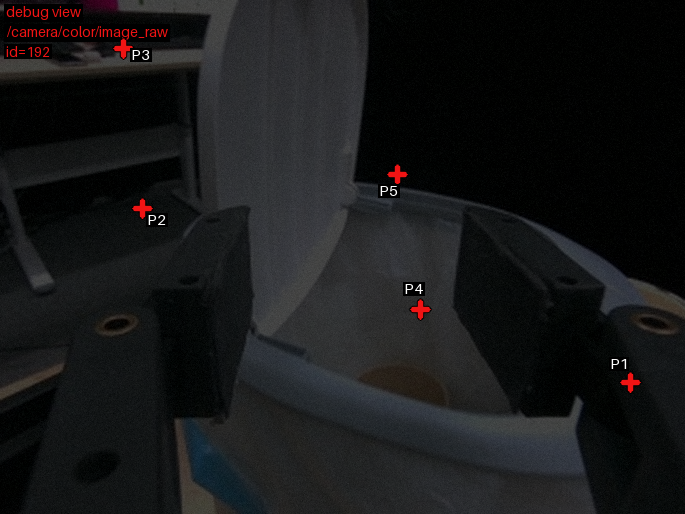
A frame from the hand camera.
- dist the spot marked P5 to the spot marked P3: 1.09 metres.
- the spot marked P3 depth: 1.64 metres.
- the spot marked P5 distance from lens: 1.72 metres.
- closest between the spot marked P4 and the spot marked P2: The spot marked P4.
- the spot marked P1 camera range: 0.06 metres.
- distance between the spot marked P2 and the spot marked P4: 2.14 metres.
